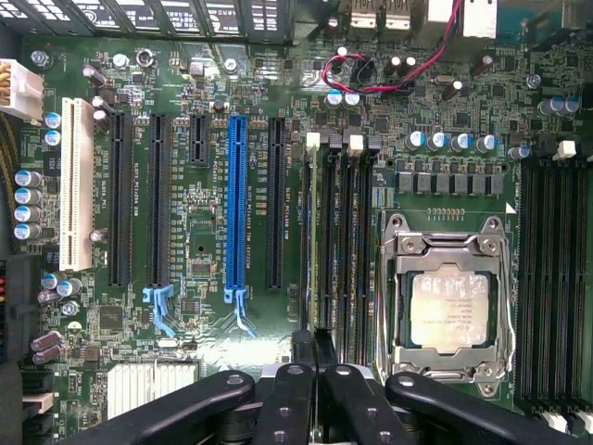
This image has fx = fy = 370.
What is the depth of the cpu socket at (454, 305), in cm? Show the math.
Real size ≈ 7.6 cm
Edges: (376, 303), (510, 307)
Apparent size = sqrt((510 - 376)^2 + (307 - 303)^2) = 134 px
Depth = focal length * real size / apparent size = 370 * 7.6 / 134 = 21.0 cm
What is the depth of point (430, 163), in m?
0.20
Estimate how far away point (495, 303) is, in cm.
20.2
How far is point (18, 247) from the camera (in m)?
0.19
